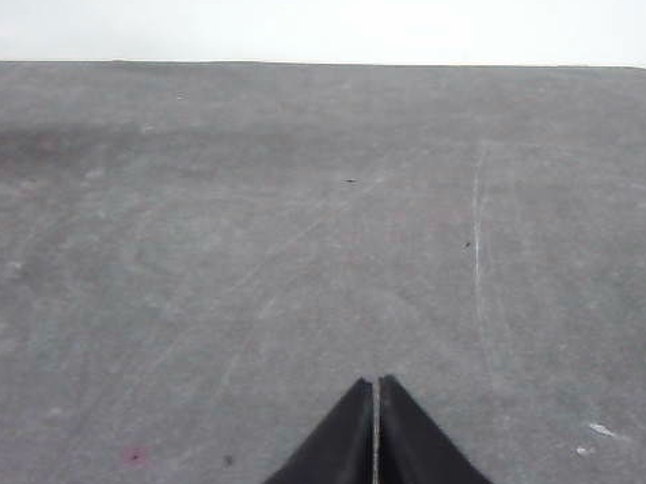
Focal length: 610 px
Of pixel (330, 233) and pixel (18, 481), the one sitting further away is pixel (330, 233).
Along the camera's viewing axis, pixel (618, 141) is 51 centimetres out.
The camera sees pixel (548, 82) at a depth of 64 centimetres.
